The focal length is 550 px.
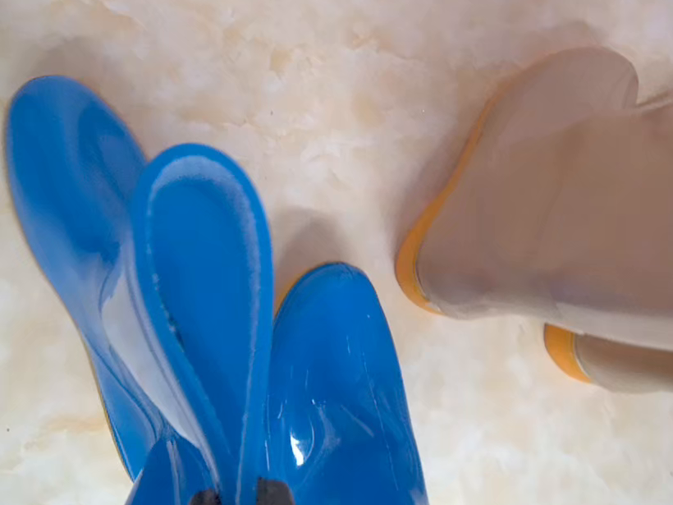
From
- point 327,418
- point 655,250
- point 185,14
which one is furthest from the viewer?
point 185,14

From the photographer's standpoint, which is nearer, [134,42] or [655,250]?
[655,250]

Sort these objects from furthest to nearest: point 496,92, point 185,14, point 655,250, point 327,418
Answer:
1. point 496,92
2. point 185,14
3. point 327,418
4. point 655,250

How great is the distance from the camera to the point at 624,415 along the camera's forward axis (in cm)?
48.4

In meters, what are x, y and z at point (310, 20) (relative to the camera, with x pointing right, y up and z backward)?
(-0.022, 0.161, -0.400)

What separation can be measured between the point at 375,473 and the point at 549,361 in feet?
0.645

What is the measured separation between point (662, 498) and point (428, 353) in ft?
0.720

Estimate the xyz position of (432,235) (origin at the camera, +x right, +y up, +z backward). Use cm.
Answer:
(5.9, 1.2, -38.3)

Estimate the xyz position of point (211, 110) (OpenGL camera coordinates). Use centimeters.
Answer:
(-8.8, 9.3, -36.7)

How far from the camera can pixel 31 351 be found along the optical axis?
0.313m

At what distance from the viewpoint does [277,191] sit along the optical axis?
38.3cm

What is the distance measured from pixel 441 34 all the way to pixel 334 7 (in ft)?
0.293

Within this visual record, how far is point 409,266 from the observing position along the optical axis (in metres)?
0.403

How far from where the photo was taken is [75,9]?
1.091 feet

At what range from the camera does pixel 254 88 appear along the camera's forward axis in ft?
1.247

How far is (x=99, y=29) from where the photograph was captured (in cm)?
33.8

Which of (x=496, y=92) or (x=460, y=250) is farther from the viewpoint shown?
(x=496, y=92)

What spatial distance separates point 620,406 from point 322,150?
11.67 inches

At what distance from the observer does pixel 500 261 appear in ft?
1.042

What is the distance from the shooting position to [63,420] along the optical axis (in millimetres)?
318

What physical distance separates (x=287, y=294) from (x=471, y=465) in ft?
0.613

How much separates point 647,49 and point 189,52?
395 millimetres

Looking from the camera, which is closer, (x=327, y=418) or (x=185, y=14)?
(x=327, y=418)
